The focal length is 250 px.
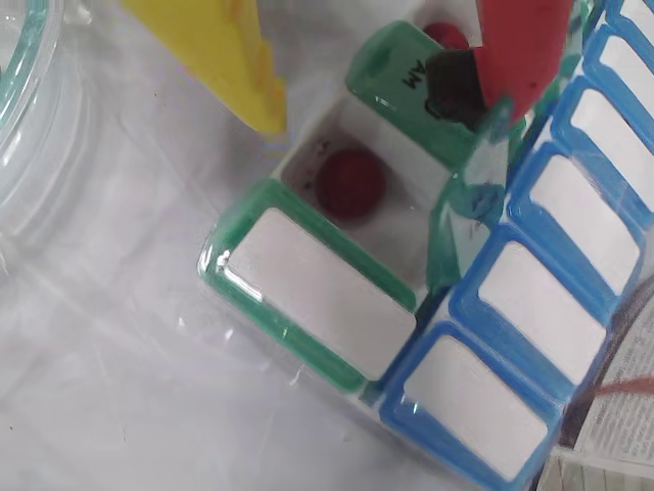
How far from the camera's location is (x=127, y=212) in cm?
16.1

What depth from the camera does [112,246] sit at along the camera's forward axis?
0.526ft

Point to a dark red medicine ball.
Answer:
[349, 185]
